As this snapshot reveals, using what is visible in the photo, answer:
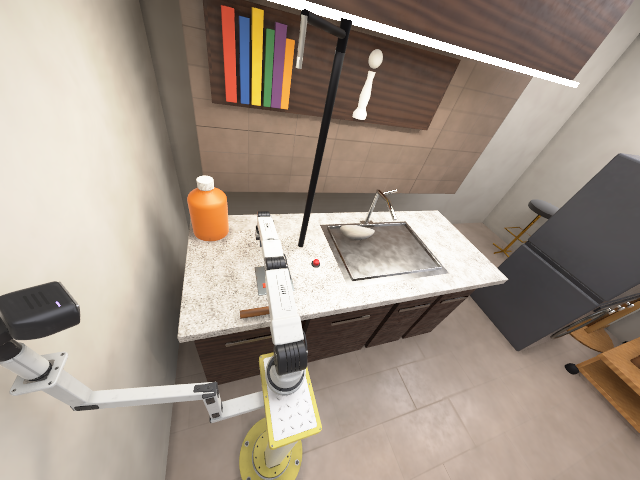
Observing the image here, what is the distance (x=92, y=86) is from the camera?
0.80m

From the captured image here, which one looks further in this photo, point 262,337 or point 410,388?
point 410,388

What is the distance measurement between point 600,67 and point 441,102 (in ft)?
7.95

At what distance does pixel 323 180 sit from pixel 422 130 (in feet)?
2.84

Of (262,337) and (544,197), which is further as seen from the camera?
(544,197)

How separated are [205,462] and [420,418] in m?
1.41

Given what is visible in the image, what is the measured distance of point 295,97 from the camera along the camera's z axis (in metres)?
1.40

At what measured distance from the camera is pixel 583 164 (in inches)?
112.65

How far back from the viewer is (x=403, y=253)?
1608 mm

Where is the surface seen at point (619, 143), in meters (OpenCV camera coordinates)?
(3.242, -1.045, 2.590)

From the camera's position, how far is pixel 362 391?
1.77 m

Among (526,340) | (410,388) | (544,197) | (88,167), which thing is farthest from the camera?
(544,197)

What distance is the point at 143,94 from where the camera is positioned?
1316 millimetres

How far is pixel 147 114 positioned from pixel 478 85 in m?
2.22

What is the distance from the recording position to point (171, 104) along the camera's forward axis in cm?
170.6

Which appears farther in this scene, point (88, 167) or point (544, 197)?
point (544, 197)

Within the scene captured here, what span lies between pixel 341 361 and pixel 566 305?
1.86m

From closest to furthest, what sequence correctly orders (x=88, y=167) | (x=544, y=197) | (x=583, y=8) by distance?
1. (x=88, y=167)
2. (x=583, y=8)
3. (x=544, y=197)

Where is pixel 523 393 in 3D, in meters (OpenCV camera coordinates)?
(1.704, 1.285, 2.003)

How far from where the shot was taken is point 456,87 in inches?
67.56

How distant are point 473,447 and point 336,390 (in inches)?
39.41

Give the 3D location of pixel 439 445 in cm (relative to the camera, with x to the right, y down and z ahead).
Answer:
(80.8, 139.0, 161.9)

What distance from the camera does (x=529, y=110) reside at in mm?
2694
